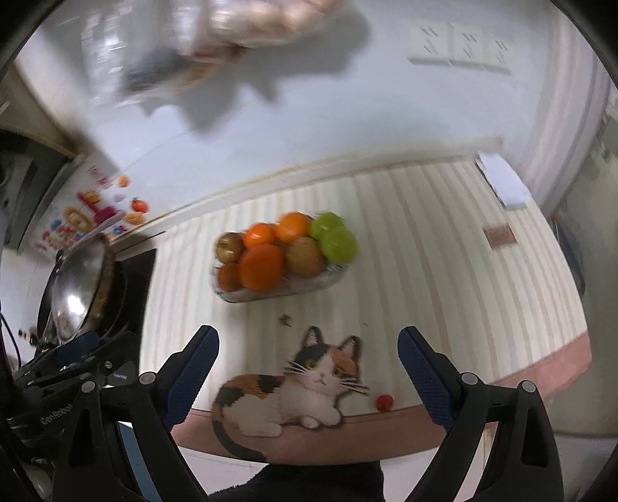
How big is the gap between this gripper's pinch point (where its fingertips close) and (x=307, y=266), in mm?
248

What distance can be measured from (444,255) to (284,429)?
39.8 centimetres

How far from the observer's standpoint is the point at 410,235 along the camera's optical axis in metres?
0.410

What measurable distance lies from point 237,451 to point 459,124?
79.4 centimetres

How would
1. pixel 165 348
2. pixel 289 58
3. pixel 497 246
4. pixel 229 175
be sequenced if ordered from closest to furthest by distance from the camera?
pixel 289 58 < pixel 497 246 < pixel 165 348 < pixel 229 175

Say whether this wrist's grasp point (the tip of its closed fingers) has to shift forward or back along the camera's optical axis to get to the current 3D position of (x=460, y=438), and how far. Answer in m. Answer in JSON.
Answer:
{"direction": "back", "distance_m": 0.087}

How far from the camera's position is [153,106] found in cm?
31.0

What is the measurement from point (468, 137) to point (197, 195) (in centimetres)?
69.1

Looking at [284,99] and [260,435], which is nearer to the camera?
[260,435]

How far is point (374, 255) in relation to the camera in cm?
41.1

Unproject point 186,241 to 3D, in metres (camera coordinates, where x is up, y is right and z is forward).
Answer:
(0.053, -0.313, 0.562)

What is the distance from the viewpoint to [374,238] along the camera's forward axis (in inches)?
16.79

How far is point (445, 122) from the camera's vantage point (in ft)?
1.294

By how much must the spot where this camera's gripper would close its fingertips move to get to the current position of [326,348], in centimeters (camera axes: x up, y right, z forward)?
(-9.9, 3.0, 22.9)

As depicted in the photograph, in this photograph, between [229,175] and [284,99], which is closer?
[284,99]

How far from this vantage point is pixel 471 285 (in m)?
0.334

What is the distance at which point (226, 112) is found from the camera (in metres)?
0.364

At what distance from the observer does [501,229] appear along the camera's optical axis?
357 millimetres

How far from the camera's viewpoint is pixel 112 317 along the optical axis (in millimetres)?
433

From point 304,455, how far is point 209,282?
1.255 feet

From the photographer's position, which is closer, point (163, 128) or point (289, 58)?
point (289, 58)

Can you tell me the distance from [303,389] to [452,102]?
0.617m

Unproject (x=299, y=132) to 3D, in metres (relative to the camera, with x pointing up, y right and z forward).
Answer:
(0.259, -0.014, 0.428)

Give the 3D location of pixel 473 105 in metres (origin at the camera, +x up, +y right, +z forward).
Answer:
(0.342, 0.362, 0.339)

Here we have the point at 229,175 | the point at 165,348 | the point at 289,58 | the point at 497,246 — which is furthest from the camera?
the point at 229,175

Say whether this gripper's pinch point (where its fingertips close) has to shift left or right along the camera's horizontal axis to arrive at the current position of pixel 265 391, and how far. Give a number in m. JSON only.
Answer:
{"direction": "left", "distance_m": 0.069}

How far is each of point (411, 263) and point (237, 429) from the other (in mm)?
416
